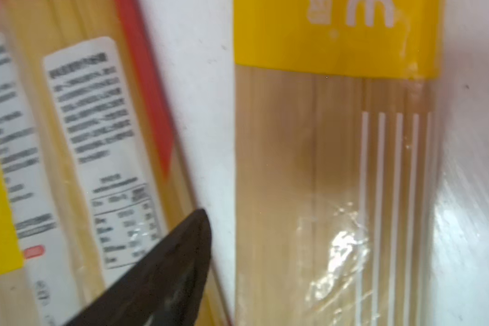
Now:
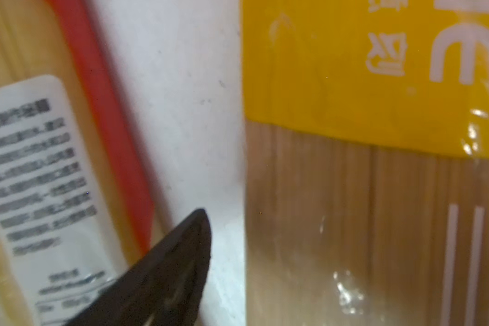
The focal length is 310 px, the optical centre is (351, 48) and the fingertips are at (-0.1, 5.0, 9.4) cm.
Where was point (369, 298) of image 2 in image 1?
[313, 189]
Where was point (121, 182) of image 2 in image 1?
[151, 116]
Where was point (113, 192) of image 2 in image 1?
[145, 122]
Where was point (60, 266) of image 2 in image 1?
[108, 172]
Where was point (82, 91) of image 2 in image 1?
[128, 49]
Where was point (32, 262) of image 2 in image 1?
[90, 168]
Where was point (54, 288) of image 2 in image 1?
[103, 188]
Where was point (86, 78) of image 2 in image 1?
[131, 41]
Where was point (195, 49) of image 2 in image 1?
[205, 22]
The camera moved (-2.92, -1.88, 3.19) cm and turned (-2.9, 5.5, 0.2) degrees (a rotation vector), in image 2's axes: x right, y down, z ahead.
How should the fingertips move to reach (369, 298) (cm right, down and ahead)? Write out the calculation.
In image 1: (313, 189)
Lens distortion: small
With the camera's turn undone = (313, 189) rotated by (2.9, -5.5, -0.2) degrees = (284, 173)
Parallax in y = 173 - 298 = -125 px
Pixels from centre = 173 - 48 = 125 px
Depth = (focal length * move down - pixels from centre * move ahead) / parallax = (310 * (-1.88) - 125 * 3.19) / (-125) = (-582.8 - 398.75) / (-125) = -981.55 / (-125) = 7.9 cm
Right of the camera ~ 0.5 cm
Down from the camera ~ 6.0 cm
From the fingertips = (right, down, depth) - fingertips = (0.5, 6.0, 7.9) - (-0.1, 5.0, 9.4) = (0.6, 1.0, -1.5) cm
Is that point where the fingertips would close? yes
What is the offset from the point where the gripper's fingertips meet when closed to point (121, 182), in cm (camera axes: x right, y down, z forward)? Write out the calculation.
In image 1: (151, 116)
Lens distortion: small
With the camera's turn undone = (151, 116) rotated by (2.9, -5.5, -0.2) degrees = (109, 105)
Parallax in y = 105 - 182 = -77 px
Pixels from centre = 105 - 48 = 57 px
Depth = (focal length * move down - pixels from centre * move ahead) / parallax = (310 * (-1.88) - 57 * 3.19) / (-77) = (-582.8 - 181.83) / (-77) = -764.63 / (-77) = 9.9 cm
Right of the camera ~ -7.4 cm
Down from the camera ~ 4.0 cm
From the fingertips = (right, down, depth) - fingertips = (-7.4, 4.0, 9.9) - (-0.1, 5.0, 9.4) = (-7.3, -1.0, 0.5) cm
Is that point where the fingertips would close? no
